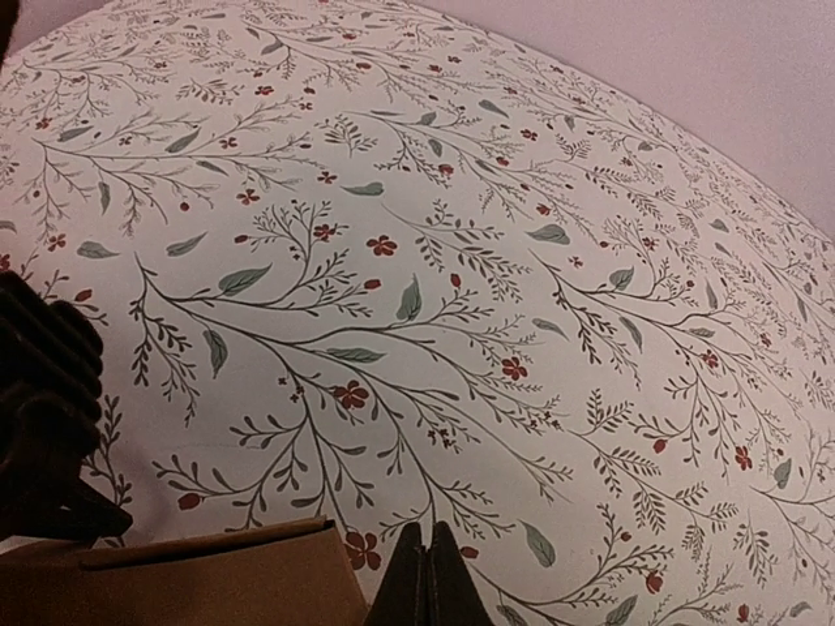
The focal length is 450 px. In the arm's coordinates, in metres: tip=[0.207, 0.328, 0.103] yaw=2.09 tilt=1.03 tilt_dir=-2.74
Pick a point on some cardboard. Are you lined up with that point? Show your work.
Cardboard: at (285, 574)
Spot straight below the gripper: (381, 554)
Gap right in the picture ≈ -0.036 m
Gap up in the picture ≈ -0.011 m
Picture right, in the arm's axes = (cos(yaw), sin(yaw)) = (cos(2.09), sin(2.09)) = (-0.496, 0.868)
Picture up, in the arm's axes = (-sin(yaw), cos(yaw)) = (-0.868, -0.496)
Move = gap right · picture right + gap up · picture up = -0.036 · (-0.496, 0.868) + (-0.011) · (-0.868, -0.496) = (0.027, -0.026) m
New position = tip + move = (0.207, 0.328) + (0.027, -0.026) = (0.234, 0.302) m
Distance to move = √(0.027² + (-0.026)²) = 0.037 m
Lined up (within 0.02 m)? 0.037 ≥ 0.02, so no
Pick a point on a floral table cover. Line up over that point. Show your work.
Floral table cover: at (401, 274)
Spot straight below the gripper: (381, 554)
Gap right in the picture ≈ 0.007 m
Gap up in the picture ≈ 0.150 m
Picture right, in the arm's axes = (cos(yaw), sin(yaw)) = (cos(2.09), sin(2.09)) = (-0.496, 0.868)
Picture up, in the arm's axes = (-sin(yaw), cos(yaw)) = (-0.868, -0.496)
Move = gap right · picture right + gap up · picture up = 0.007 · (-0.496, 0.868) + 0.150 · (-0.868, -0.496) = (-0.134, -0.068) m
New position = tip + move = (0.207, 0.328) + (-0.134, -0.068) = (0.073, 0.260) m
Distance to move = √((-0.134)² + (-0.068)²) = 0.150 m
Lined up to begin with (within 0.02 m)? 0.150 ≥ 0.02, so no
